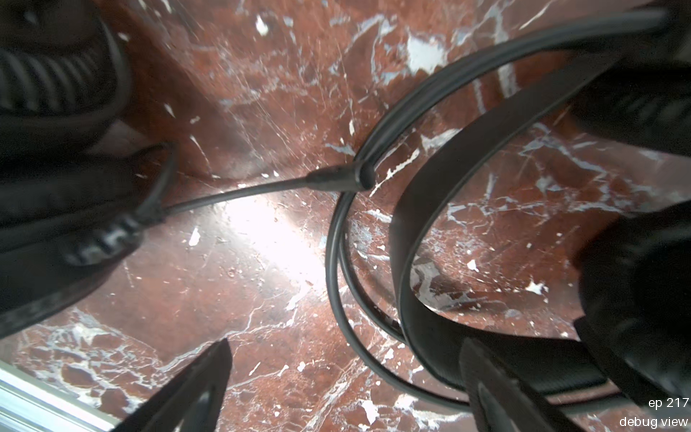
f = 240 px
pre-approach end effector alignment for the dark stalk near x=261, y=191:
left 4.3 centimetres, then up 4.0 centimetres
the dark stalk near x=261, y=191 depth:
13.1 centimetres
